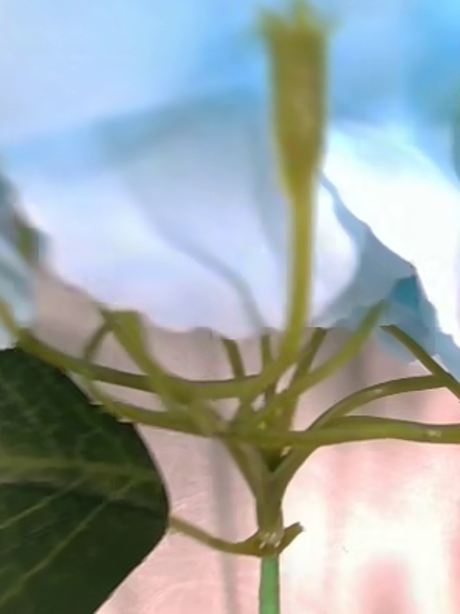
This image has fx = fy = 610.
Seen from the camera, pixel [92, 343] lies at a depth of 0.115 metres.
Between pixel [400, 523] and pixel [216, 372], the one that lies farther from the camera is pixel [400, 523].
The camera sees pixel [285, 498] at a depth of 0.132 metres.
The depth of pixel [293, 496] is 0.133 metres.
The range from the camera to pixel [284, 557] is 0.137 metres.
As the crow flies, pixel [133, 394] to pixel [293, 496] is 0.043 metres.
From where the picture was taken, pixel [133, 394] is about 0.121 metres away.
